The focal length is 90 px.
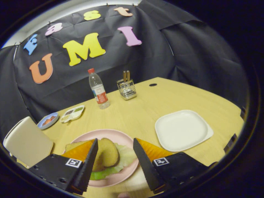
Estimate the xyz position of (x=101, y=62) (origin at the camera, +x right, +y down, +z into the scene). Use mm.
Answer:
(-261, -388, 709)

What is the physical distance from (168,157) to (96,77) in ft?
1.436

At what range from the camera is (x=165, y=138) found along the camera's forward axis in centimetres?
19.2

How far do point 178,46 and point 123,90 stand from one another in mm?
827

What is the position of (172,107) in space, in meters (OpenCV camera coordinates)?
(0.171, 0.038, 0.336)

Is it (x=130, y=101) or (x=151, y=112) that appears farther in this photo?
(x=130, y=101)

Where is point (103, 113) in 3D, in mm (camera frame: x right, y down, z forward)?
(-140, 79, 410)

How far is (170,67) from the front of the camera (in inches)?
34.38

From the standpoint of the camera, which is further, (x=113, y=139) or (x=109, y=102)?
(x=109, y=102)

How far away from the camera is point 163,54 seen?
0.805 metres

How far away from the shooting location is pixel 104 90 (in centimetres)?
43.6

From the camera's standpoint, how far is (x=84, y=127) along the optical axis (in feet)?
1.051

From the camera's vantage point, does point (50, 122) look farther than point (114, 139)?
Yes

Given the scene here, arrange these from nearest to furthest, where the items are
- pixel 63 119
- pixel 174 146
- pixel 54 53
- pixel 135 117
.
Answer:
pixel 174 146, pixel 135 117, pixel 63 119, pixel 54 53

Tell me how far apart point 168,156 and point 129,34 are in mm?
1016

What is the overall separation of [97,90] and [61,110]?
467 millimetres

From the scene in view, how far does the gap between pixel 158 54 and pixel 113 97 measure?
28.28 inches

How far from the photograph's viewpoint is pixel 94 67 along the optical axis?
0.699 meters

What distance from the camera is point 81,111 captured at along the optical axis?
0.445 m

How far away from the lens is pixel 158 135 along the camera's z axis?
0.665 feet

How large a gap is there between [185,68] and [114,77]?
0.757 meters

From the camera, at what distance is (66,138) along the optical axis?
0.848 ft

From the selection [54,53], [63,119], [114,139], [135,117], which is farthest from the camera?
[54,53]
